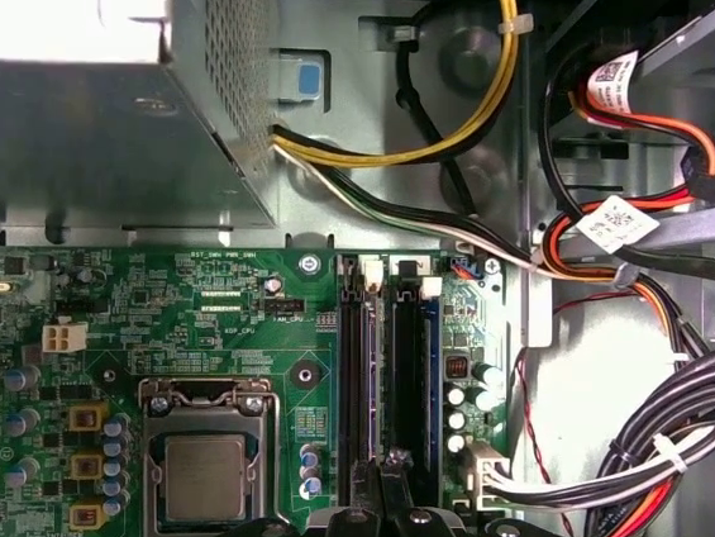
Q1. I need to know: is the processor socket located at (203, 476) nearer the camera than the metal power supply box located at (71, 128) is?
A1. No

